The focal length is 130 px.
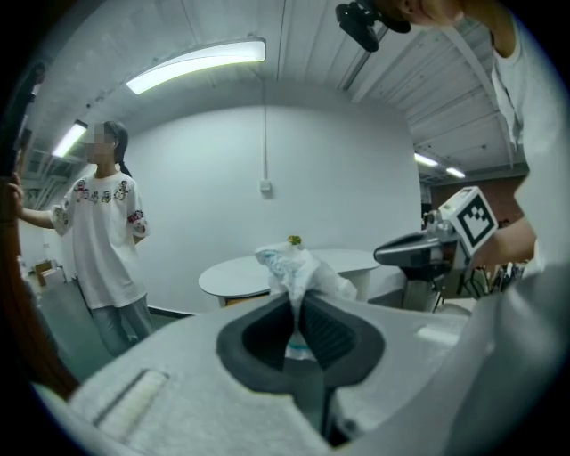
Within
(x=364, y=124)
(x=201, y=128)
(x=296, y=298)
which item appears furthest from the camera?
(x=364, y=124)

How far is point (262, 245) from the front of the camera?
115.4 cm

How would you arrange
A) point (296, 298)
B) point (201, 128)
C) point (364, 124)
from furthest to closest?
point (364, 124), point (201, 128), point (296, 298)

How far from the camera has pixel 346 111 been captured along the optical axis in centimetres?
119.0

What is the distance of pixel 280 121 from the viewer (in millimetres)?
1119

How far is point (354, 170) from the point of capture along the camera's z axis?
1231 mm

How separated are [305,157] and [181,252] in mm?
1470

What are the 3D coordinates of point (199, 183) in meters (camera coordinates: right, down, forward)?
(-0.811, -0.383, 1.057)

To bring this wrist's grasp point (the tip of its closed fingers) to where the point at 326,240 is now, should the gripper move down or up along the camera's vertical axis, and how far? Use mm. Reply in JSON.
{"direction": "down", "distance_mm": 78}

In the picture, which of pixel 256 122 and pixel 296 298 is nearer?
pixel 296 298

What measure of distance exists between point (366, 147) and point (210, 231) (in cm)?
180.6

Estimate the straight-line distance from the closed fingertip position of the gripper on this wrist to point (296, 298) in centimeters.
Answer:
1.4

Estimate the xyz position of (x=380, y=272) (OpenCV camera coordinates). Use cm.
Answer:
(102.3, 51.4, 128.0)

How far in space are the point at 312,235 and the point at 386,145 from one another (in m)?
1.441

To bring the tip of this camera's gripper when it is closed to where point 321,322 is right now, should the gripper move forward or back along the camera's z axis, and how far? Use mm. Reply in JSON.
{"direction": "back", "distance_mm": 34}

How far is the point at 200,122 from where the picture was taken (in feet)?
3.351

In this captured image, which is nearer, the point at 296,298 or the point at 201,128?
the point at 296,298

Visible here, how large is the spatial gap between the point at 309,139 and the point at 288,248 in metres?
1.369

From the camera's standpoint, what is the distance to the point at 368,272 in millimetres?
812

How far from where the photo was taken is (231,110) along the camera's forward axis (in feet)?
3.459

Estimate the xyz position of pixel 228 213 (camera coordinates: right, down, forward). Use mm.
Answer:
(-522, -111, 1105)

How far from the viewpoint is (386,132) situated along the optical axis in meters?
1.268

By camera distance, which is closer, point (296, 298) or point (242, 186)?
point (296, 298)

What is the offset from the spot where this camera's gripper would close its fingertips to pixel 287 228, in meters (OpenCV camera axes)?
(-0.020, -0.032, 1.065)

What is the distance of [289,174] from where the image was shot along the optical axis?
1.154 m

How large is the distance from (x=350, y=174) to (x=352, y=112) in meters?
0.812

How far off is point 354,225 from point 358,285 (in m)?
0.639
